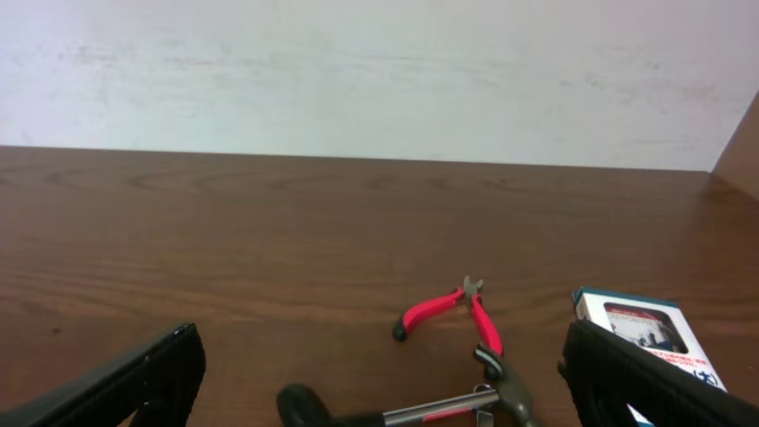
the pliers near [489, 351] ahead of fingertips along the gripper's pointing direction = 13.9 cm
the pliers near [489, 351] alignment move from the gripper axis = right: 8.1 cm, down: 13.6 cm
